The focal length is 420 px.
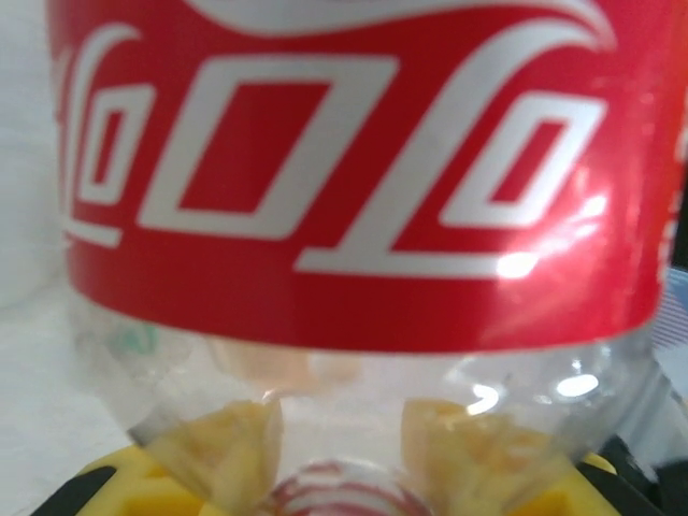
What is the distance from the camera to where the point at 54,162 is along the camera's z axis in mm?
325

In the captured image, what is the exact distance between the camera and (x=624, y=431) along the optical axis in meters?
0.567

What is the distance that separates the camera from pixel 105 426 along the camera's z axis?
27.4 centimetres

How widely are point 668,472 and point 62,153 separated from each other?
0.622 meters

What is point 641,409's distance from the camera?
0.604m

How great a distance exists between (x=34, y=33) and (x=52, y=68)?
0.036 m

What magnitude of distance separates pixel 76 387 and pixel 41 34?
30.5 centimetres

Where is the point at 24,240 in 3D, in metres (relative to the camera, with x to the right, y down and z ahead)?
(-0.220, -0.013, 0.293)

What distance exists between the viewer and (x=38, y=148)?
0.323 meters

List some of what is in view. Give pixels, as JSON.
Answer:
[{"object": "red-labelled bottle", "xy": [355, 172]}]

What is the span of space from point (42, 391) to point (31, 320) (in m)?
0.047

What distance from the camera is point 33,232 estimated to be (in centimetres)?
29.8

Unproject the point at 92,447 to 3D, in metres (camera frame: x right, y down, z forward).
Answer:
(-0.156, 0.120, 0.266)

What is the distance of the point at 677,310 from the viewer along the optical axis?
627 millimetres

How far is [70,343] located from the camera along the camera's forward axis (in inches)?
11.13
